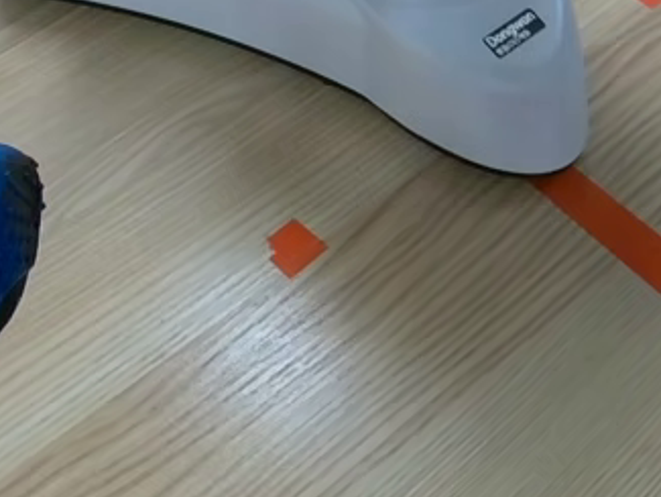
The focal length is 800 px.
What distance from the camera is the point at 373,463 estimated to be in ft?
0.902

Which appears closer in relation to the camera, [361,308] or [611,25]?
[361,308]

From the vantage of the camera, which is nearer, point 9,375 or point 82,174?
point 9,375

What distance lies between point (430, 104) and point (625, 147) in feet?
0.299

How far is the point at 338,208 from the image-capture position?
1.057ft

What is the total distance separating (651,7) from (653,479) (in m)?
0.218

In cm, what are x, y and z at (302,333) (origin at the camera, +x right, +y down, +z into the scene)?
(-1.1, 3.1, 29.8)

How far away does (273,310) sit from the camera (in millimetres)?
302

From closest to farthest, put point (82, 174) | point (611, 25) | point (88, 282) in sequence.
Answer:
point (88, 282) → point (82, 174) → point (611, 25)

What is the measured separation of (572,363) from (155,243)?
6.42 inches

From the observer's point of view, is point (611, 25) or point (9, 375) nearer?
point (9, 375)

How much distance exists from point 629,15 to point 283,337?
0.222m

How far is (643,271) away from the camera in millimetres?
306

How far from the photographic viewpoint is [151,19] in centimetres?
37.5

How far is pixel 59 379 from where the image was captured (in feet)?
0.954

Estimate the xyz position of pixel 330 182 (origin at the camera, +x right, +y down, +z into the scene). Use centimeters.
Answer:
(0.0, -2.7, 32.9)

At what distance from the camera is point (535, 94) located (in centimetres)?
29.2

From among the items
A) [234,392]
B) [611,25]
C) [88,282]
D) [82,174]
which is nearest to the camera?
[234,392]

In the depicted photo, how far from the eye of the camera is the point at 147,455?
27.7cm

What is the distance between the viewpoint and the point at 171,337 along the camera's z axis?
0.298 meters

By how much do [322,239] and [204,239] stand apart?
4.7cm

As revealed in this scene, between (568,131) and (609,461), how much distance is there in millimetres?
120

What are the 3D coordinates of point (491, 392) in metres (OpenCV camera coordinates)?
(0.056, 0.050, 0.286)
